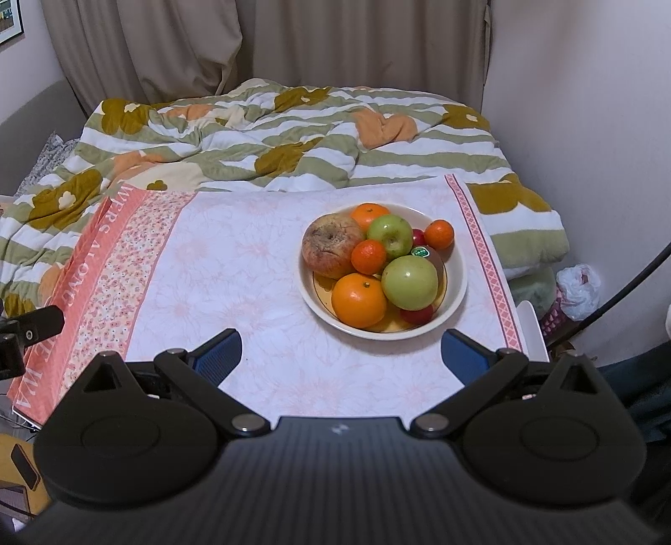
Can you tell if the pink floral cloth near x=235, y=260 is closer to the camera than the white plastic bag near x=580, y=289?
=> Yes.
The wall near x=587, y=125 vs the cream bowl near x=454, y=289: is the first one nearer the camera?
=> No.
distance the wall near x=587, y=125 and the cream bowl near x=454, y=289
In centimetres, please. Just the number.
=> 74.8
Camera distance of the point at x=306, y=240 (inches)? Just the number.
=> 13.6
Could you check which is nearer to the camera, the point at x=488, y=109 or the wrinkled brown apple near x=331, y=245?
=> wrinkled brown apple near x=331, y=245
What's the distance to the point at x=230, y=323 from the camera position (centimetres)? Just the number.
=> 34.7
